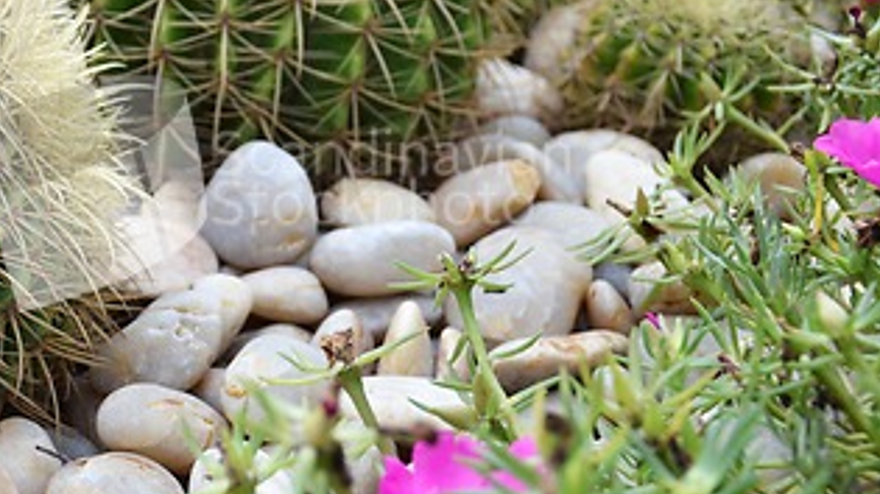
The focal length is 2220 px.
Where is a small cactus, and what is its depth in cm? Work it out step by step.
Position in the image: (674, 46)
Endpoints: (529, 57), (808, 40)
Size in the image = sqrt((808 - 529)^2 + (57 - 40)^2) = 280 px
Actual size: about 12.2 cm
Distance = focal length * actual size / size in the image = 2220 * 12.2 / 280 = 96.7 cm
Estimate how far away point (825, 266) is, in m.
0.68
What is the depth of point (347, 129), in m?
0.91
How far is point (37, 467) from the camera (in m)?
0.73
